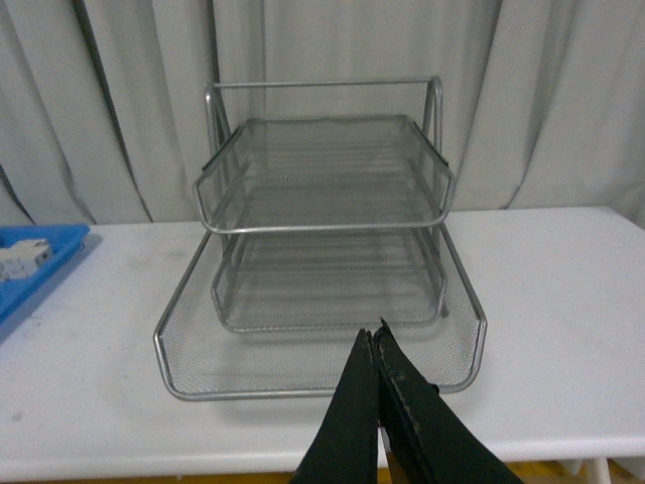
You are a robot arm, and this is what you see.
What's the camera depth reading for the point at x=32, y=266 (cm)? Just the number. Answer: 60.1
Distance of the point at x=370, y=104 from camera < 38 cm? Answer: no
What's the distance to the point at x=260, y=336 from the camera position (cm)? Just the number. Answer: 48.9
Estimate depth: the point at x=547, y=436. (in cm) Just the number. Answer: 36.5
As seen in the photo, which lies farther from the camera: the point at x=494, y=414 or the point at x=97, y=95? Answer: point at x=97, y=95
